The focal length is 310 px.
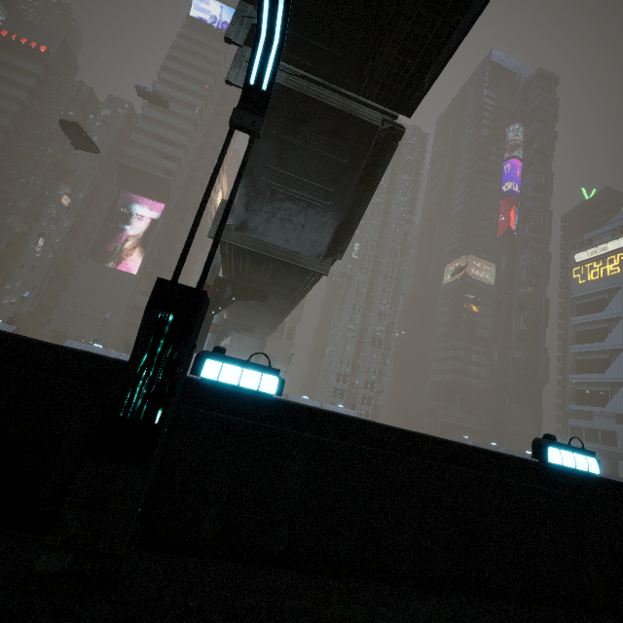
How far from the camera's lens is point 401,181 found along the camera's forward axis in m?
76.1

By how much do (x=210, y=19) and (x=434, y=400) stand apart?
313 ft

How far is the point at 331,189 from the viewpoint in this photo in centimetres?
1219

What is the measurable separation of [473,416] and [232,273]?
68992 millimetres

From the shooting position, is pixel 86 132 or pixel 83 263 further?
pixel 83 263

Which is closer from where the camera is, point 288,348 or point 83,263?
point 83,263

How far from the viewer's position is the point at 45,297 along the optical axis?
5359 cm

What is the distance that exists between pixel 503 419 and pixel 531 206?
172ft

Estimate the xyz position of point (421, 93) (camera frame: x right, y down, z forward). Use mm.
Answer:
(2950, -5860, 8391)

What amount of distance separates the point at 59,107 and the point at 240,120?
79054mm

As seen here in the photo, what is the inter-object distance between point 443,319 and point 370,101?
76.7m

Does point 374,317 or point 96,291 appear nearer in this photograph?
point 96,291

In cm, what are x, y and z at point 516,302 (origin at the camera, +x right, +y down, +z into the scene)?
(4860, -219, 7388)

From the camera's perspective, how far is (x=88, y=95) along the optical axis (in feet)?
198

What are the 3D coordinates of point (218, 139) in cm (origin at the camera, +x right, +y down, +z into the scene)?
(-2016, -3726, 6756)

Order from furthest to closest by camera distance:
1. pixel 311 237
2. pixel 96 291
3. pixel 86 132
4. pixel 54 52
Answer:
pixel 54 52, pixel 96 291, pixel 86 132, pixel 311 237

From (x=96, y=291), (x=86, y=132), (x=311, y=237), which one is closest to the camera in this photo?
(x=311, y=237)

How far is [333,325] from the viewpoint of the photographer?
7525 centimetres

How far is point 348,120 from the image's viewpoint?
10547 millimetres

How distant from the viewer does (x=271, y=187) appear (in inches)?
484

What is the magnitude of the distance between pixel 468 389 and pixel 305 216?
70188mm

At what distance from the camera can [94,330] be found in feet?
167

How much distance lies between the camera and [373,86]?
8469 millimetres
